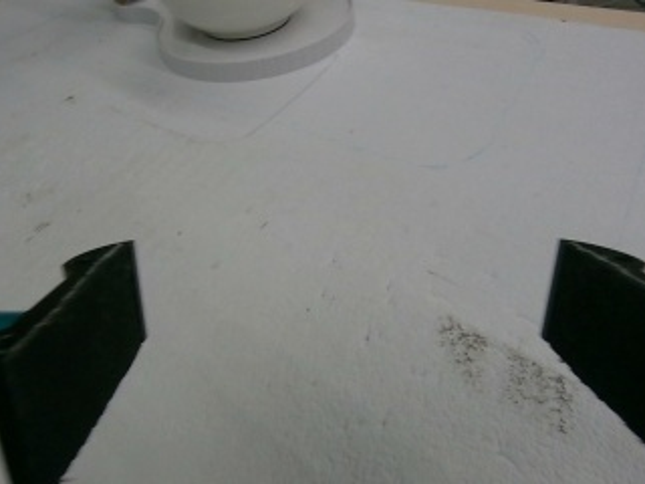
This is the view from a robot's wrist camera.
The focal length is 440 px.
What's farther from the viewpoint: point (603, 361) or point (150, 283)?

Point (150, 283), it's more distant.

Tell me the distance from the viewpoint to point (559, 198).

The depth is 0.219 metres.

Which of the two, point (543, 424) or point (595, 355), is further from the camera?

Point (543, 424) is farther.

